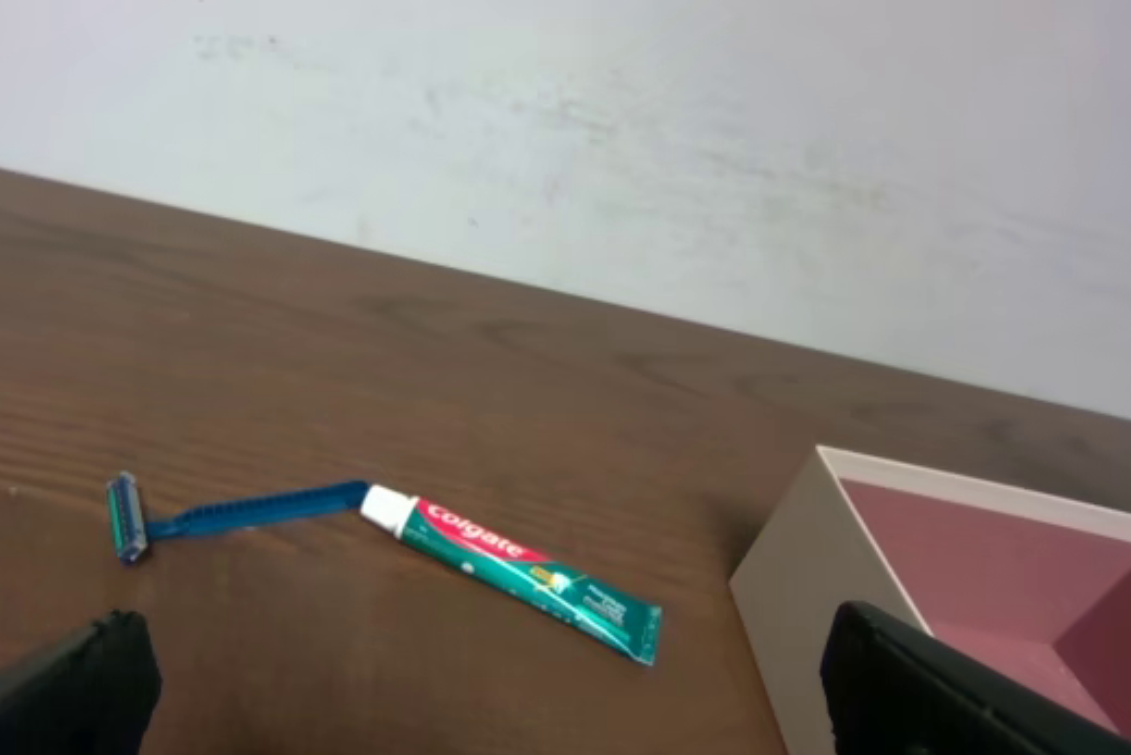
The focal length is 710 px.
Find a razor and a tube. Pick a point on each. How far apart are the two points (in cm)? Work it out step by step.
Razor: pixel (246, 512), depth: about 32.4 cm
Tube: pixel (523, 573), depth: about 31.5 cm
Offset in the image plane: about 12.9 cm
Depth offset = 32.4 - 31.5 = 0.9 cm
Total distance = sqrt(offset in the image plane^2 + depth offset^2) = sqrt(12.9^2 + 0.9^2) = 12.9 cm
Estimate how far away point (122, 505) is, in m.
0.295
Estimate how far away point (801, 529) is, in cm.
31.2
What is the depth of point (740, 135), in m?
0.555
